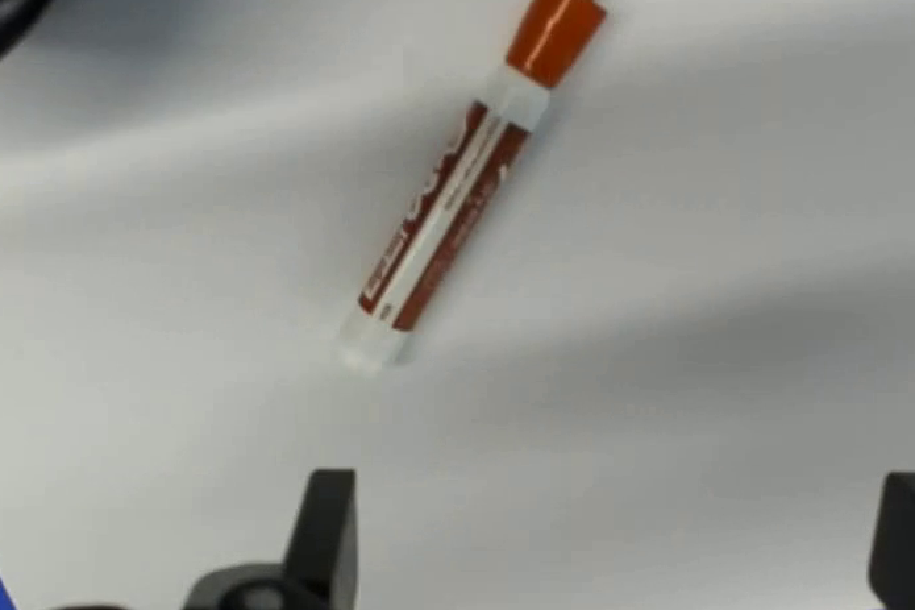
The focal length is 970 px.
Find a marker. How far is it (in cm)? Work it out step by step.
Position in the image: (466, 182)
Edges: (444, 153), (501, 186)
Span in the image = sqrt((501 - 444)^2 + (186 - 153)^2) = 66 px
Real span: about 1.8 cm
Distance = focal length * real span / span in the image = 970 * 1.8 / 66 = 26.5 cm
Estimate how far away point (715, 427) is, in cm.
31.8
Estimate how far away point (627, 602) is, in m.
0.348
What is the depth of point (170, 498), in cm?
30.6
